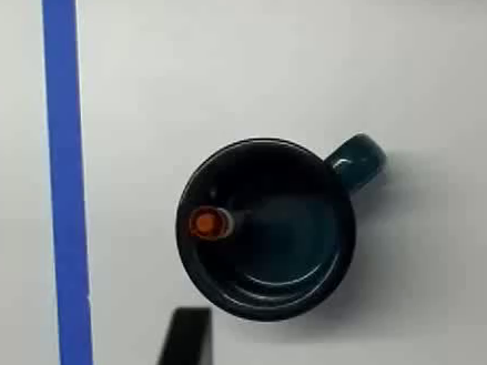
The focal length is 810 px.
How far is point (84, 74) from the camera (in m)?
0.561
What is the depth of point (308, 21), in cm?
54.5
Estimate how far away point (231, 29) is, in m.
0.550
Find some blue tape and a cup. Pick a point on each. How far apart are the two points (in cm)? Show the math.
Blue tape: at (61, 13), depth ≈ 56.2 cm
Cup: at (267, 254), depth ≈ 54.2 cm
Difference in the image plane ≈ 21.9 cm
Depth difference = 56.2 - 54.2 = 2.0 cm
Distance = √(difference in the image plane² + depth difference²) = √(21.9² + 2.0²) = 22.0 cm
